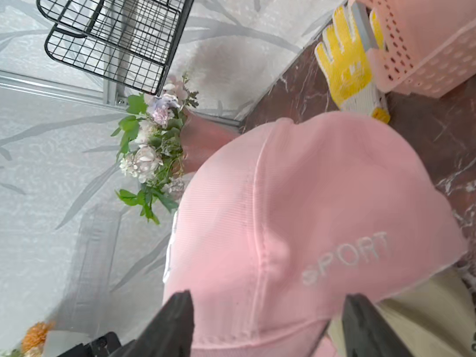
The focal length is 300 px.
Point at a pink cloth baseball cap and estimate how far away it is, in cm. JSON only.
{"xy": [326, 173], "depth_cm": 15.3}
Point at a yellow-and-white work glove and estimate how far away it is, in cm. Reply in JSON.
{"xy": [341, 53], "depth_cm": 51.2}
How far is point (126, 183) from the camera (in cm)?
82.0
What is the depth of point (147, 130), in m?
0.55
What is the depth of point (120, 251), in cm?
76.1
